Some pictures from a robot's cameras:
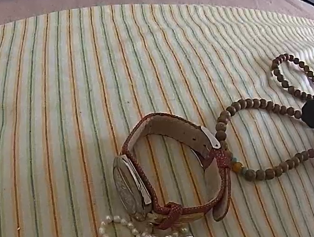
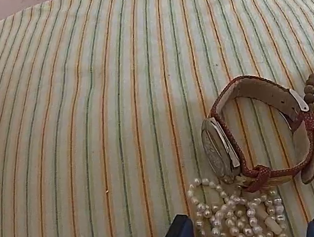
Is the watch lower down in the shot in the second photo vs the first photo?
no
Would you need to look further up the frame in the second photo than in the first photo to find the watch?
yes
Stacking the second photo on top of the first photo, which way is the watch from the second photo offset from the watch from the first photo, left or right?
right
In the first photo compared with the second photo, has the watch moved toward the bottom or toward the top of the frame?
toward the bottom
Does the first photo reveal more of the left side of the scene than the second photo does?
no
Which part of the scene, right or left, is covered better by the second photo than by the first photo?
left
